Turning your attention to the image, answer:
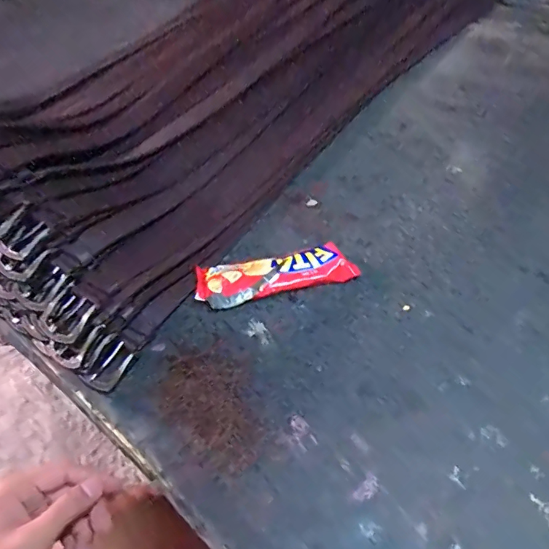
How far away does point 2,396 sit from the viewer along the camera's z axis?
51.45 inches

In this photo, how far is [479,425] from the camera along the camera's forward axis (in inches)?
16.11

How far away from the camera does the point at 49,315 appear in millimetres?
452

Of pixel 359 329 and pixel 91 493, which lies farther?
pixel 359 329

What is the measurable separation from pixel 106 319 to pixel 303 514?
25.0 centimetres

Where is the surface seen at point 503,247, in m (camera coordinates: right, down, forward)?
(0.266, -0.031, 0.541)

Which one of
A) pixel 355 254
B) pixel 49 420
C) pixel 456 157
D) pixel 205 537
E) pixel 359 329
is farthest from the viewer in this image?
pixel 49 420

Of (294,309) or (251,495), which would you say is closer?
(251,495)

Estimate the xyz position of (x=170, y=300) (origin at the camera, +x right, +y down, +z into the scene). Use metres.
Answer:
(-0.111, 0.028, 0.495)

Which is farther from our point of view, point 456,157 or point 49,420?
point 49,420

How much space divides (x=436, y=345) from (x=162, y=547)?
0.41 m

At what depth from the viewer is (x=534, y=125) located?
2.353 feet

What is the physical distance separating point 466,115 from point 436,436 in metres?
0.54

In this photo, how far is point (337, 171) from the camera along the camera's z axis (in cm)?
62.9

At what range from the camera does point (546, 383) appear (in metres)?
0.43

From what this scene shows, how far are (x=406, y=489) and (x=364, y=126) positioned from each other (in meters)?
0.52

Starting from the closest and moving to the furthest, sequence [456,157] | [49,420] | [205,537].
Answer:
[205,537] → [456,157] → [49,420]

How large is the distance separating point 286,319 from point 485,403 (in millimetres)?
204

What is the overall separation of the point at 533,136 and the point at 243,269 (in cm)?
50.8

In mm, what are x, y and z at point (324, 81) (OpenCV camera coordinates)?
(82, -318, 763)

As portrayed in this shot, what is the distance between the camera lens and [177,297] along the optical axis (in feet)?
1.64

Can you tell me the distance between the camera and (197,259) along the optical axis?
1.744ft

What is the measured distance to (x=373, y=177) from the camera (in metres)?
0.62
